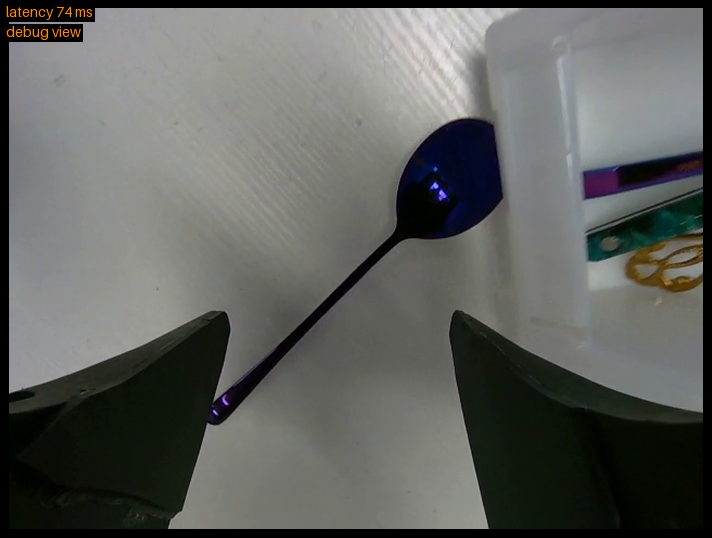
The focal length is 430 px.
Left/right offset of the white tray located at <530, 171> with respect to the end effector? Right: 6.4 cm.
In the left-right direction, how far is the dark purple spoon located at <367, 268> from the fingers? Right: 1.1 cm.
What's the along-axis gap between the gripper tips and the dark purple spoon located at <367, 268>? Roughly 4.5 cm.
